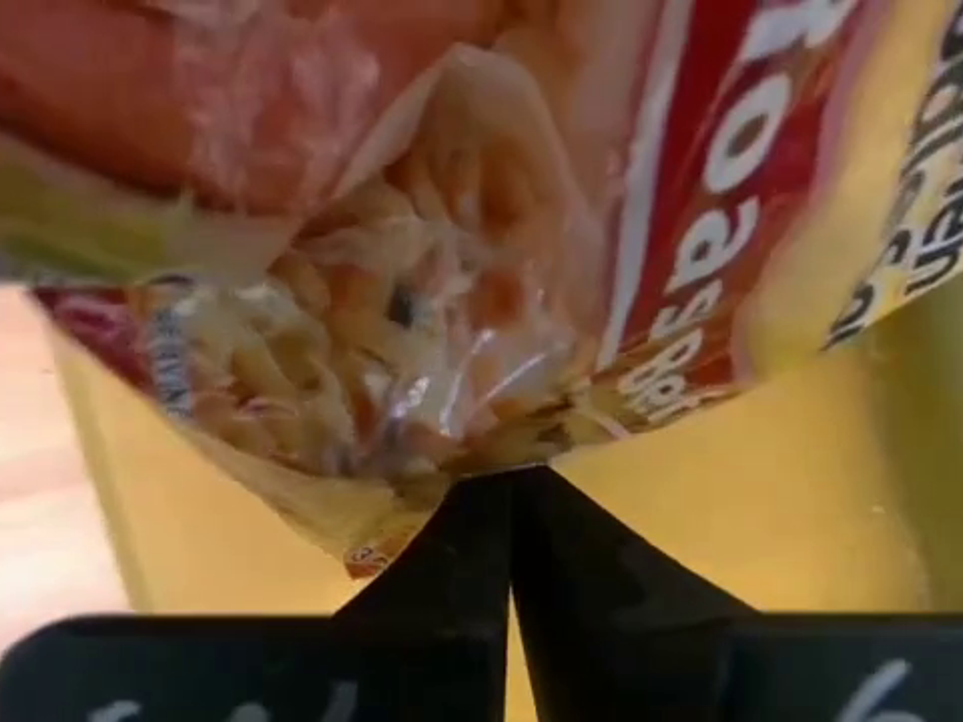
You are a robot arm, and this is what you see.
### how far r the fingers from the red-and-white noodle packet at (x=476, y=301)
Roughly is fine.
Roughly 0.05 meters

